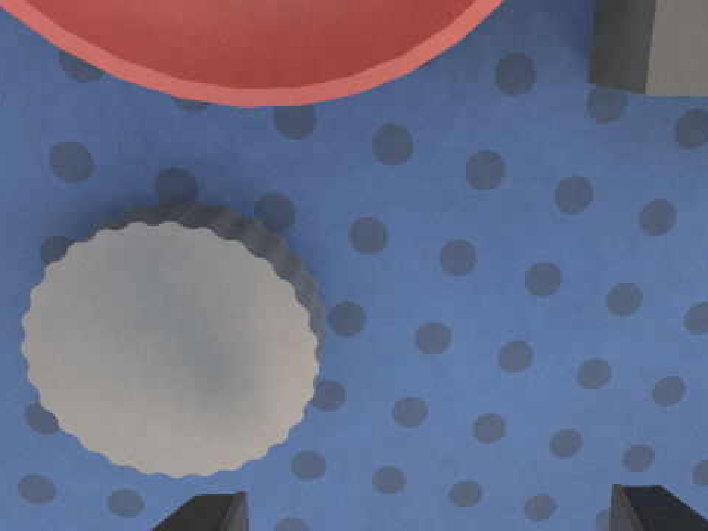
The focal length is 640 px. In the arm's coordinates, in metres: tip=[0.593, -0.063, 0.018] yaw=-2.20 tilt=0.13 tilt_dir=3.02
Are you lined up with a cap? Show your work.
Cap: at (176, 339)
Where the gripper would land: (417, 386)
Gap right in the picture ≈ -0.051 m
Gap up in the picture ≈ 0.024 m
Picture right, in the arm's axes = (cos(yaw), sin(yaw)) = (cos(-2.20), sin(-2.20)) = (-0.589, -0.808)
Picture up, in the arm's axes = (-sin(yaw), cos(yaw)) = (0.808, -0.589)
Move = gap right * picture right + gap up * picture up = -0.051 * (-0.589, -0.808) + 0.024 * (0.808, -0.589) = (0.049, 0.027) m
Target = tip + move = (0.593, -0.063) + (0.049, 0.027) = (0.642, -0.036) m
Distance to move = sqrt(0.049^2 + 0.027^2) = 0.056 m
Lined up (within 0.02 m)? 0.056 >= 0.02, so no
